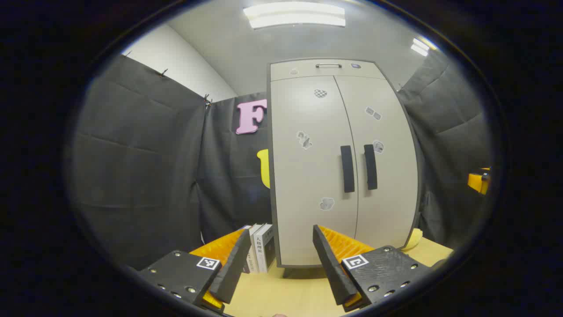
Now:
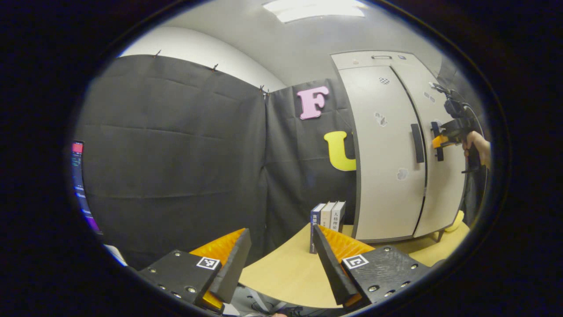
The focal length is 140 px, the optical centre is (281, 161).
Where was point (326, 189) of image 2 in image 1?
[257, 210]
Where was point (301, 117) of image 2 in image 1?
[237, 131]
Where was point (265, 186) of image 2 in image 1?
[198, 202]
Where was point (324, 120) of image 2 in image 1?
[259, 136]
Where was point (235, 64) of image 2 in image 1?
[190, 69]
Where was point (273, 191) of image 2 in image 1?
[206, 208]
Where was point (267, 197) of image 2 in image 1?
[201, 214]
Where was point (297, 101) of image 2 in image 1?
[236, 114]
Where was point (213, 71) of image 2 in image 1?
[160, 76]
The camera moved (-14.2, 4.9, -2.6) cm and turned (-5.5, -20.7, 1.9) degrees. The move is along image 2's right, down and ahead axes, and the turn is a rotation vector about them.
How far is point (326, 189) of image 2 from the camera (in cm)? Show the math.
Match in image 1: (257, 210)
Lens distortion: too large to triangulate
Depth by eye ≈ 101.0 cm
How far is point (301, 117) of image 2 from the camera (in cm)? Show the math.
Match in image 1: (237, 131)
Lens distortion: too large to triangulate
Depth by eye ≈ 111.7 cm
